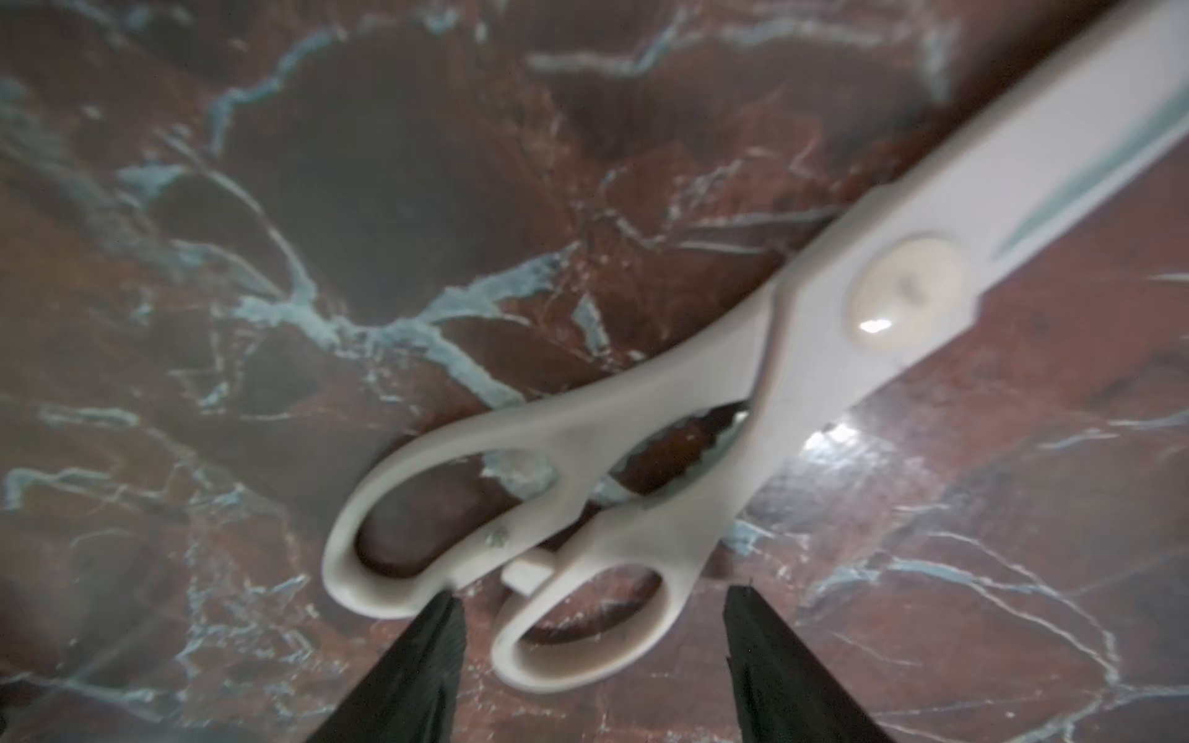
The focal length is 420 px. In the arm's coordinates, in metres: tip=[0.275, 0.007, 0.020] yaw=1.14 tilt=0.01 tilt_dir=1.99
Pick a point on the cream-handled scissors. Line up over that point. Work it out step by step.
Cream-handled scissors: at (877, 295)
Going straight down, the gripper lands at: (594, 576)
Gap right in the image ≈ 0.042 m
Gap up in the image ≈ 0.070 m
Image right, in the arm's axes = (cos(yaw), sin(yaw)) = (cos(1.14), sin(1.14)) = (0.418, 0.909)
Image up, in the arm's axes = (-sin(yaw), cos(yaw)) = (-0.909, 0.418)
Move = gap right * image right + gap up * image up = 0.042 * (0.418, 0.909) + 0.070 * (-0.909, 0.418) = (-0.046, 0.067) m
New position = tip + move = (0.275, 0.007) + (-0.046, 0.067) = (0.229, 0.074) m
Length of the move = sqrt((-0.046)^2 + 0.067^2) = 0.081 m
Already lined up (within 0.02 m)? 0.081 >= 0.02, so no
